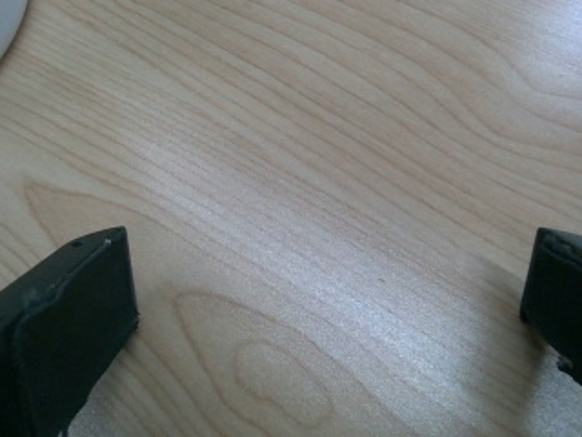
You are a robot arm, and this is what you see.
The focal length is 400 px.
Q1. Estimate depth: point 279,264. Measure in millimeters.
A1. Roughly 102 millimeters

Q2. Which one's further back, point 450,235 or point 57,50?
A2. Point 57,50

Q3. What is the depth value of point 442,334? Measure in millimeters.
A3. Roughly 94 millimeters

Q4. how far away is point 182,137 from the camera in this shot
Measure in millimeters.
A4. Roughly 120 millimeters

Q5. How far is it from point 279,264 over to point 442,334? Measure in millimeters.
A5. Roughly 43 millimeters

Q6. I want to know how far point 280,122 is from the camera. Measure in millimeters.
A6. Roughly 122 millimeters

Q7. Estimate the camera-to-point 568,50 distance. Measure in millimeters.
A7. Roughly 136 millimeters

